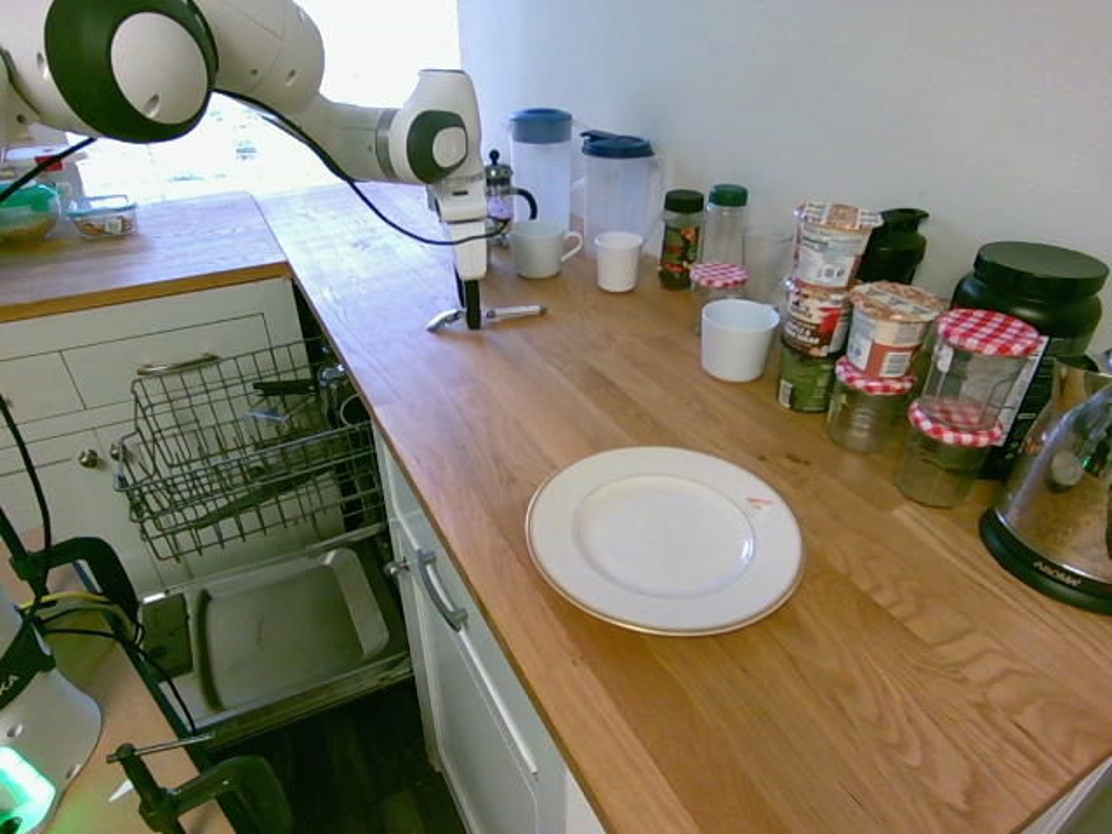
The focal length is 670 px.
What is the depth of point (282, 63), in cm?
59.7
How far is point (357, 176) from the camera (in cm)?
86.3
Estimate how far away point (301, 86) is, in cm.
62.6
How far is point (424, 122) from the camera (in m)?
0.80
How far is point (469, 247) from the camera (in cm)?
89.9
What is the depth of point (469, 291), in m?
0.97
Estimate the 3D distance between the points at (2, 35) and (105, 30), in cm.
8.3
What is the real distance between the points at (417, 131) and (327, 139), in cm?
12.1
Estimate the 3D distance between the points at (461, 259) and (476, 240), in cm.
3.3
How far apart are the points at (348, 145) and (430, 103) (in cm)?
11.4
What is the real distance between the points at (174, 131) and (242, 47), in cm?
12.8
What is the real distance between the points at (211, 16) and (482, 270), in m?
0.44
